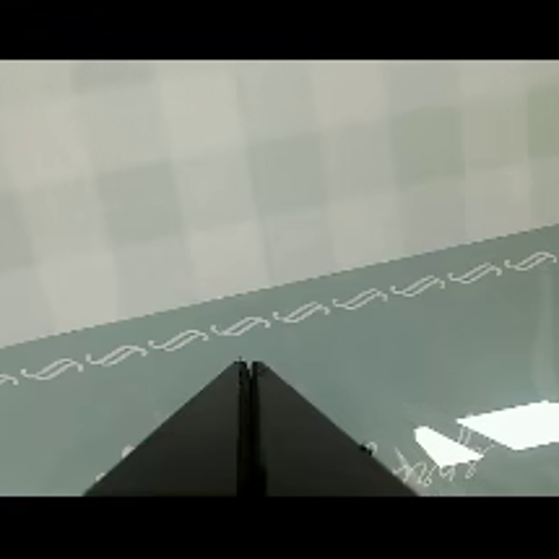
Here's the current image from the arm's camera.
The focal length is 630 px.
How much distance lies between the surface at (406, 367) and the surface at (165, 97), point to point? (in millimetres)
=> 209 millimeters
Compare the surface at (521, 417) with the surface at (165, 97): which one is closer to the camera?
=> The surface at (165, 97)
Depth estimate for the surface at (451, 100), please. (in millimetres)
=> 347 millimeters
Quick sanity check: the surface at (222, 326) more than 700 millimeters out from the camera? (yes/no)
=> No
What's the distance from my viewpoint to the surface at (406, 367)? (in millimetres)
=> 381 millimeters
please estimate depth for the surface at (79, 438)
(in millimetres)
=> 350 millimeters
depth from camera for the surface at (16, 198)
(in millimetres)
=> 312 millimeters
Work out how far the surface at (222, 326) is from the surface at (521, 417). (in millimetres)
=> 203 millimeters
